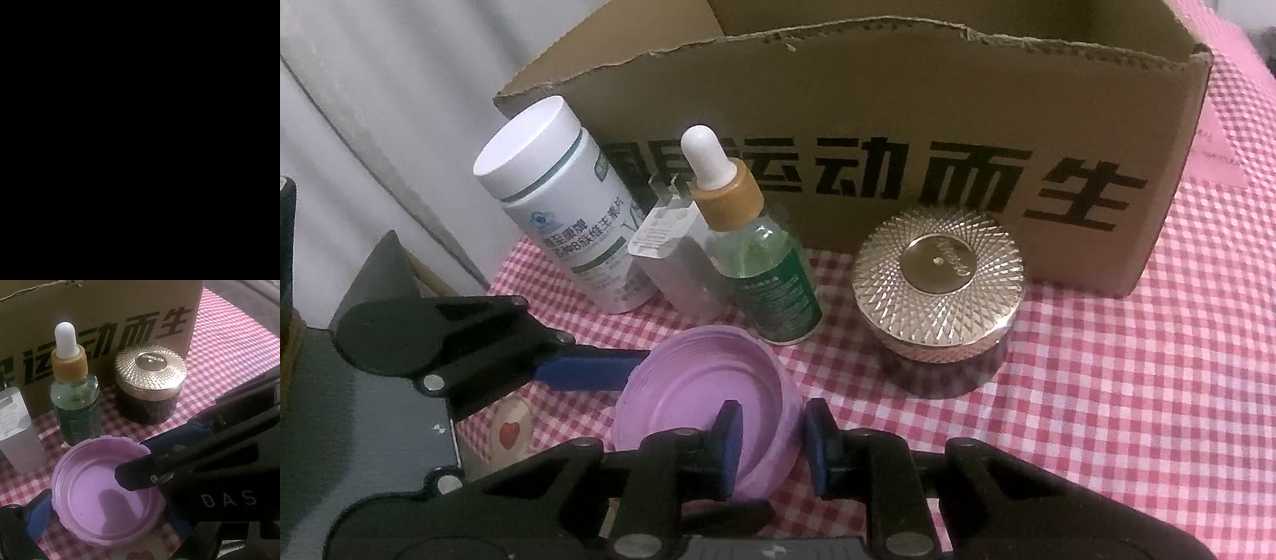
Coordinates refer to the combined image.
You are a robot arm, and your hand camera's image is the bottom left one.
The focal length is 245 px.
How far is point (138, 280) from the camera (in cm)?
14.4
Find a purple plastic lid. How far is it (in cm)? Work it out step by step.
Position in the image: (106, 494)
Edge pixels: (89, 439), (121, 546)
Size in pixels = √((121 − 89)² + (546 − 439)²) = 112 px
Actual size ≈ 6.9 cm
Depth = focal length × actual size ÷ size in pixels = 245 × 6.9 ÷ 112 = 15.1 cm
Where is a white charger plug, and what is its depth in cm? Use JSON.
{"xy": [11, 428], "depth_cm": 14.3}
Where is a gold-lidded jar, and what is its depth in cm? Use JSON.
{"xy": [150, 382], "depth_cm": 16.7}
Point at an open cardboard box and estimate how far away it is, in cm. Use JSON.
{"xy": [57, 312], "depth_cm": 13.7}
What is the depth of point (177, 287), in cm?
16.3
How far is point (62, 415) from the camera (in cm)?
15.4
